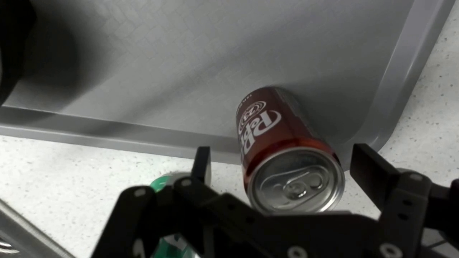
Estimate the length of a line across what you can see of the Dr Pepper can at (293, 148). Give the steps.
Real size ≈ 5.1 cm
Edge pixels: (240, 155), (328, 144)
Apparent size = √((328 − 240)² + (155 − 144)²) = 89 px
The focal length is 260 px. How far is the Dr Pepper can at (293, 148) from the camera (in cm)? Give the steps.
Distance = focal length × real size / apparent size = 260 × 5.1 / 89 = 14.9 cm
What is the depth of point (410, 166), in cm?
27.3
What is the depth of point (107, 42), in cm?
20.8
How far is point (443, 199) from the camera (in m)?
0.11
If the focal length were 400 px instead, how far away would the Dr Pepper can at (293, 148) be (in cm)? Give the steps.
Distance = focal length × real size / apparent size = 400 × 5.1 / 89 = 22.9 cm
